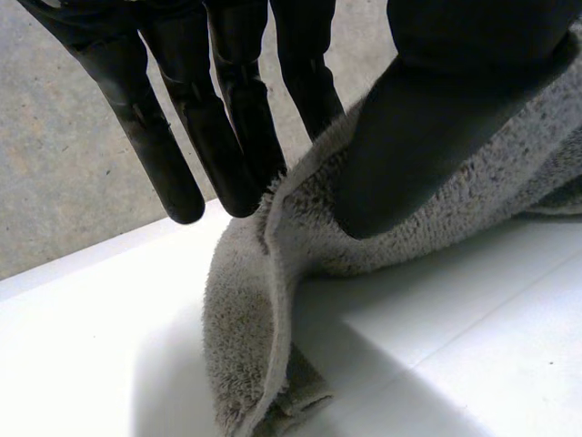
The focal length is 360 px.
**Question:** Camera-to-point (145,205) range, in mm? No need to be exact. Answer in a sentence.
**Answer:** Seen from the camera, point (145,205) lies at a depth of 589 mm.

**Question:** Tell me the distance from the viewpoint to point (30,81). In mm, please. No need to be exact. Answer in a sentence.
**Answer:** Point (30,81) appears at a camera distance of 502 mm.

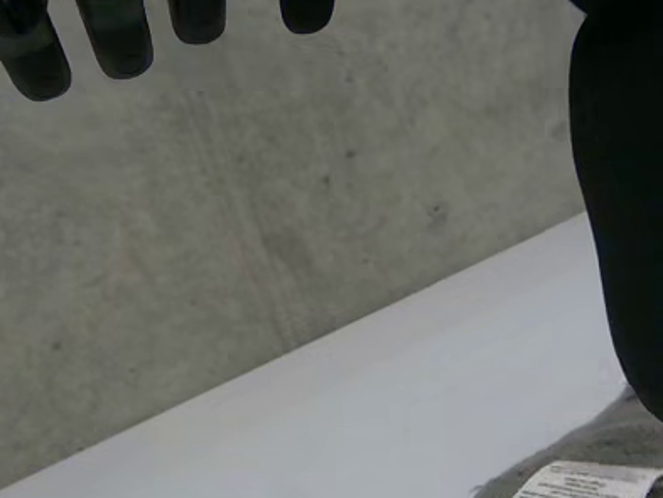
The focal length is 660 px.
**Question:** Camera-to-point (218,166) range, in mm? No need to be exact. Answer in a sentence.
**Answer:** Seen from the camera, point (218,166) lies at a depth of 664 mm.

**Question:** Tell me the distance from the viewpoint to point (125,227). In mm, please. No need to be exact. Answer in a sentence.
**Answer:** Point (125,227) appears at a camera distance of 631 mm.

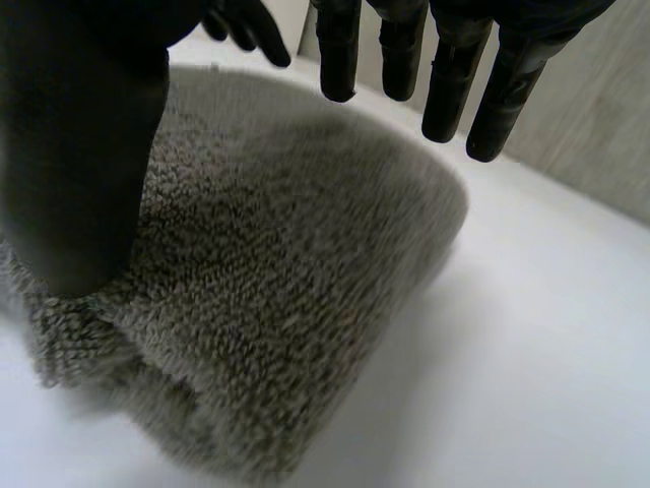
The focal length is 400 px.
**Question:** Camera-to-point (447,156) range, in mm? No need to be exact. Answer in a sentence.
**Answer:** Seen from the camera, point (447,156) lies at a depth of 541 mm.

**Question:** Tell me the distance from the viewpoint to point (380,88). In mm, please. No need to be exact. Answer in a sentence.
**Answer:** Point (380,88) appears at a camera distance of 755 mm.

